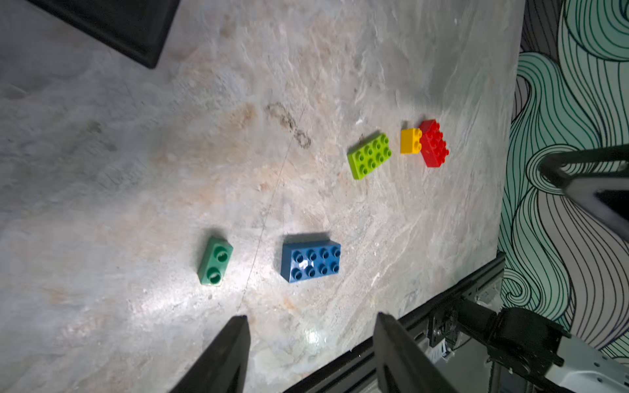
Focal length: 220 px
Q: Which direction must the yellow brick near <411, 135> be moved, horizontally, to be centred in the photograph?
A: Left.
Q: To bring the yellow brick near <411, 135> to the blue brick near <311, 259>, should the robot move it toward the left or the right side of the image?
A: Left.
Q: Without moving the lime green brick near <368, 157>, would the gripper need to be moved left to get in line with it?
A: No.
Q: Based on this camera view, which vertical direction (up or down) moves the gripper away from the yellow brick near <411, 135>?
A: Down.
